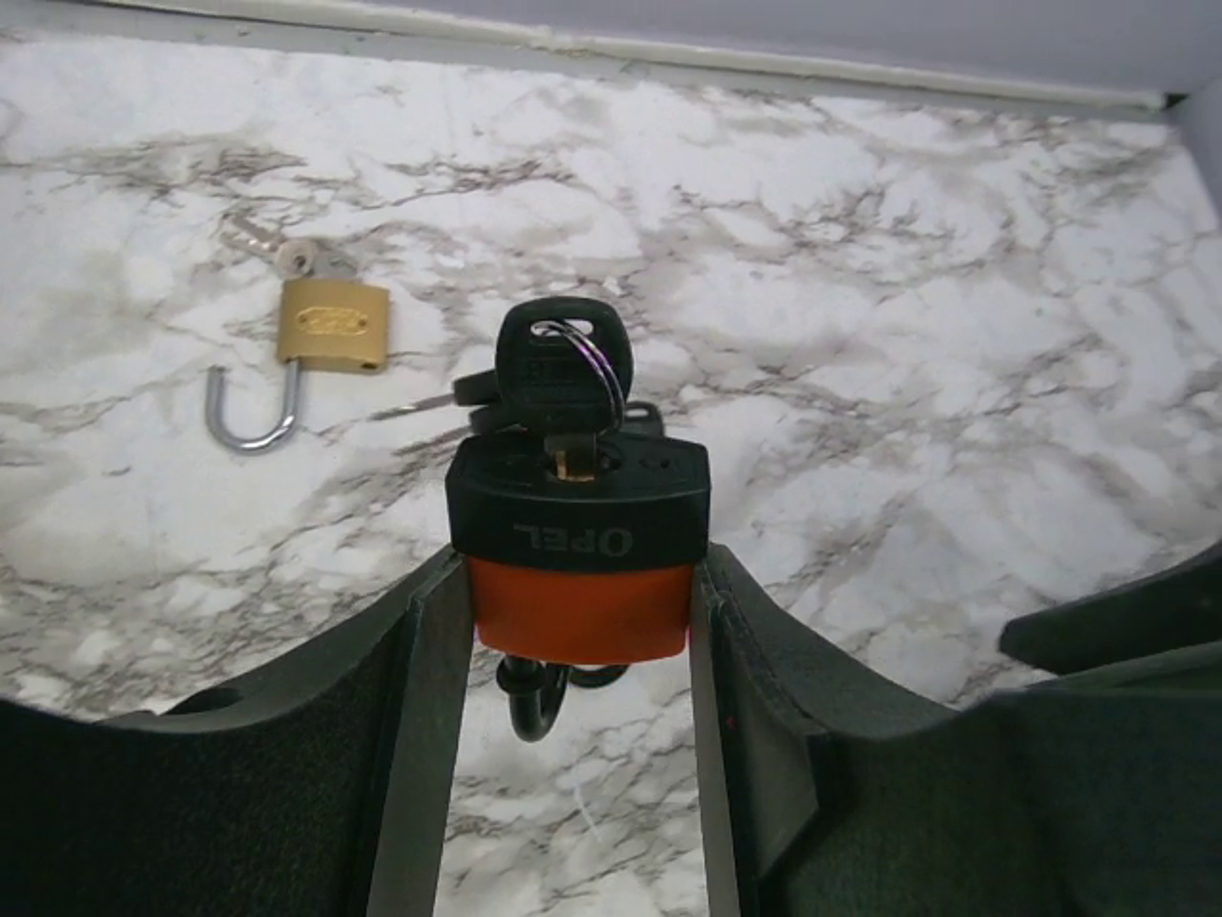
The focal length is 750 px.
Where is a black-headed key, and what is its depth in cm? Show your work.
Pixel: (556, 352)
Edge pixels: (563, 297), (563, 478)
Size in the image = 478 − 297 = 181 px
Real size ≈ 3.1 cm
Distance from the camera = focal length × real size ÷ size in the image = 750 × 3.1 ÷ 181 = 12.8 cm
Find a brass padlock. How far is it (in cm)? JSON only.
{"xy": [335, 325], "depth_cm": 34.1}
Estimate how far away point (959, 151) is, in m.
0.523
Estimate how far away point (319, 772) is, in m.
0.067
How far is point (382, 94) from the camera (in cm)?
40.6
